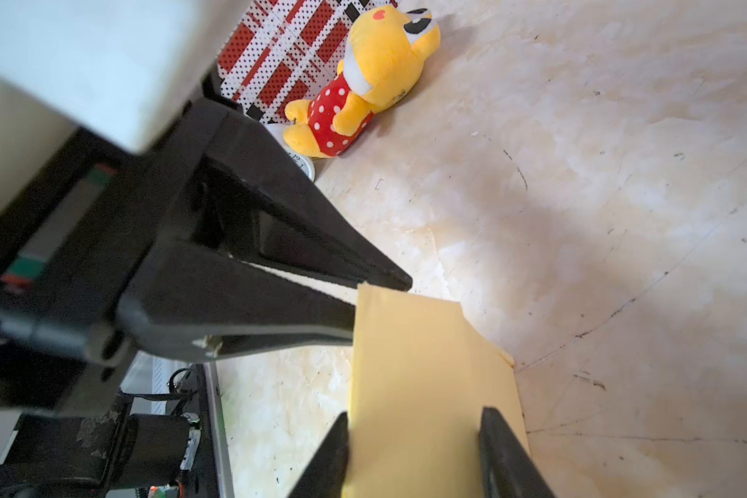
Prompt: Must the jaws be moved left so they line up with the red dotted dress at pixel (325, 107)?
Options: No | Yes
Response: Yes

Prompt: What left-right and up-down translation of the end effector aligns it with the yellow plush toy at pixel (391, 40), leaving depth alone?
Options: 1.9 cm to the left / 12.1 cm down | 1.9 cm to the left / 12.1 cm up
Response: 1.9 cm to the left / 12.1 cm up

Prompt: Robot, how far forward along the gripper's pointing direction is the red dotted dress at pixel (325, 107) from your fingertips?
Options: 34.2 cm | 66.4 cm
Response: 34.2 cm

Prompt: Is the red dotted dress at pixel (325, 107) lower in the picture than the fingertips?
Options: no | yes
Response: no

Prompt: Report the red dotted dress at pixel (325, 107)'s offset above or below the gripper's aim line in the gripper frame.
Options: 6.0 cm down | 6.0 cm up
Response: 6.0 cm up

